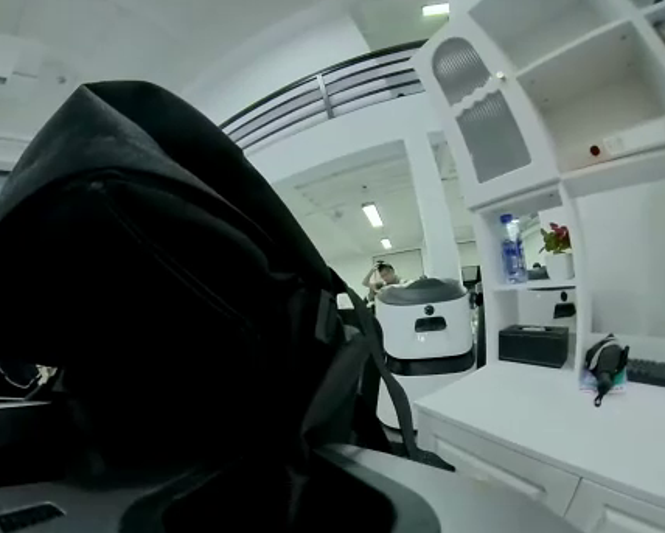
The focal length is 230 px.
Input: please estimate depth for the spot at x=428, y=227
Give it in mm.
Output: Roughly 1988 mm.
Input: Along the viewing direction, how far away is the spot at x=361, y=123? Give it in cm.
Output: Roughly 222.4 cm.
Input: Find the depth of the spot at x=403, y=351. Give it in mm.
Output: Roughly 1199 mm.
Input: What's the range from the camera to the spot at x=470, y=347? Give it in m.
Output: Roughly 1.155 m.
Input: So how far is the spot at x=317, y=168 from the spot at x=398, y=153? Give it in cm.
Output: Roughly 80.7 cm.
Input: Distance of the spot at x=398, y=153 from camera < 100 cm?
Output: Nope.
